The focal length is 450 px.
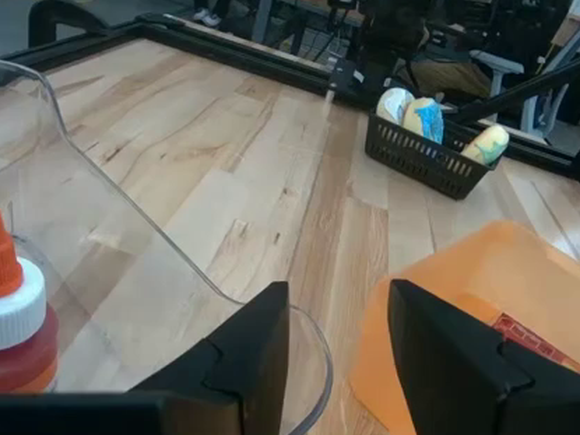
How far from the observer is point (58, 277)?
0.28 m

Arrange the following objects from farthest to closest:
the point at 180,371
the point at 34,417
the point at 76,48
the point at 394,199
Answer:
1. the point at 76,48
2. the point at 394,199
3. the point at 180,371
4. the point at 34,417

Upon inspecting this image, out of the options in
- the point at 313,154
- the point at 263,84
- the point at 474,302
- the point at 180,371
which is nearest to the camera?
the point at 180,371

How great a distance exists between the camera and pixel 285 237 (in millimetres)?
373

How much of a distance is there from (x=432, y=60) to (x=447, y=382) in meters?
2.41

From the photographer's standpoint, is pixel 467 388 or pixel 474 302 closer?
pixel 467 388

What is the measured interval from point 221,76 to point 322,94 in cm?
16.0

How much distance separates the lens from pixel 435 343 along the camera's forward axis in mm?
77

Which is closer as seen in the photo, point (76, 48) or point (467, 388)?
point (467, 388)

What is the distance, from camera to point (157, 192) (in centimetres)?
37.8

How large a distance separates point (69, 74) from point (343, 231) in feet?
1.22

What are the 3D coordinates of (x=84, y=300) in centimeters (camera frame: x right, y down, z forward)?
(-12.1, 4.8, 26.9)

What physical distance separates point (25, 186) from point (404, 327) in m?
0.34

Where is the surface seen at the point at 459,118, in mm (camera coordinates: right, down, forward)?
(266, -156, 702)

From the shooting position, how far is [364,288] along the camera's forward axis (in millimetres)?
343

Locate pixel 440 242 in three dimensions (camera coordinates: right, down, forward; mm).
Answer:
(145, 24, 431)

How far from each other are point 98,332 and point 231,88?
1.473ft

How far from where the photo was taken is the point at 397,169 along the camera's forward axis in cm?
54.3

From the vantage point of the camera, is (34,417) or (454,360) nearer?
(34,417)

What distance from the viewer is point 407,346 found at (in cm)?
9.1

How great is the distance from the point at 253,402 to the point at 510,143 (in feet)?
2.55

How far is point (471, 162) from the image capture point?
48.8 cm

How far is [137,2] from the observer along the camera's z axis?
173.90 inches
